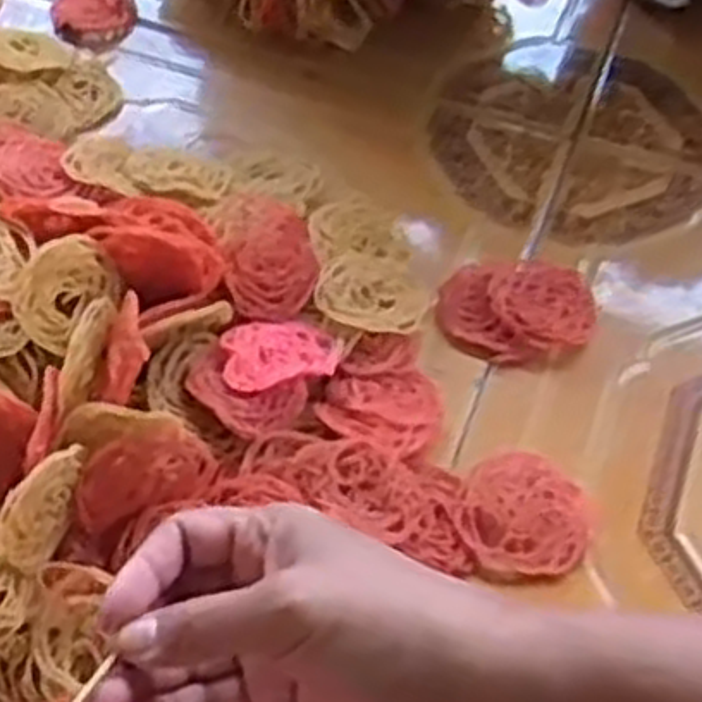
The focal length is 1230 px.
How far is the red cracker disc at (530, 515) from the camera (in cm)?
58.1
